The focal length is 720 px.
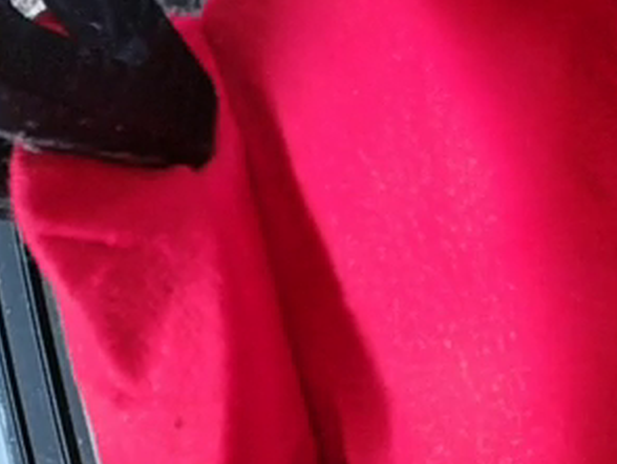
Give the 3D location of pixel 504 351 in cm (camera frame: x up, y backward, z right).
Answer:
(-1.1, -6.6, 1.9)

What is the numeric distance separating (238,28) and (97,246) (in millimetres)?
33

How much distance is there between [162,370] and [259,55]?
0.128 feet

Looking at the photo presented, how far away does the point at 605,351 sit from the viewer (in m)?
0.059

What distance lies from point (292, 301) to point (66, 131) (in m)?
0.033

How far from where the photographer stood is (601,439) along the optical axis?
59mm

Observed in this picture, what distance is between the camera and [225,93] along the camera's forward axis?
0.296ft

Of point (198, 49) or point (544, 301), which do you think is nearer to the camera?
point (544, 301)

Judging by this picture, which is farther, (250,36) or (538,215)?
(250,36)

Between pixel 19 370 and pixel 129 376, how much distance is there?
0.109 metres

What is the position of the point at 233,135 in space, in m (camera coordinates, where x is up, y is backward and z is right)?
(0.012, -0.089, -0.009)

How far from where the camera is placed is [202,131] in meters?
0.085

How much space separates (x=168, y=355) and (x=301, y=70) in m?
0.035

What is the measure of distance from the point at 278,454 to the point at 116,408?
0.062ft

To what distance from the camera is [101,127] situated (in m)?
0.073

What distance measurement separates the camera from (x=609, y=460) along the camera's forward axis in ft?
0.192

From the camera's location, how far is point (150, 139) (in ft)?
0.257

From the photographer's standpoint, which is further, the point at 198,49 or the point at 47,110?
the point at 198,49

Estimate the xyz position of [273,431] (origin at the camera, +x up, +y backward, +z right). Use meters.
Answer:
(-0.022, -0.077, -0.004)

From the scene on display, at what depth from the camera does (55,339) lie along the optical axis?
0.153 metres

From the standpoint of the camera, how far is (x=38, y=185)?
74mm
